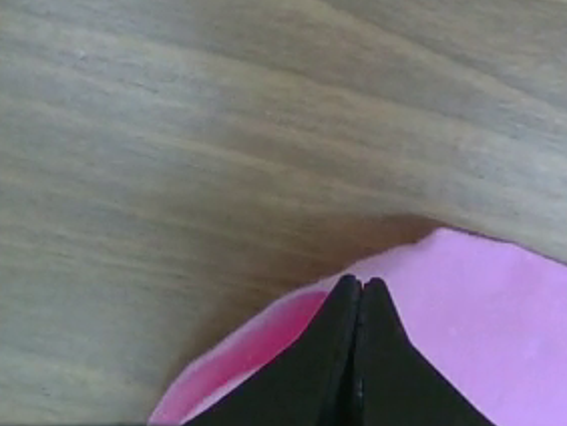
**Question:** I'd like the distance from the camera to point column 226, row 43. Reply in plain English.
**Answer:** It's about 0.189 m away.

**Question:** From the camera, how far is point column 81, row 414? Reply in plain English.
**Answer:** It's roughly 0.205 m from the lens.

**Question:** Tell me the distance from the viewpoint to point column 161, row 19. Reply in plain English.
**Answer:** Approximately 0.187 m.

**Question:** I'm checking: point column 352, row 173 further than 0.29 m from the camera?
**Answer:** No.

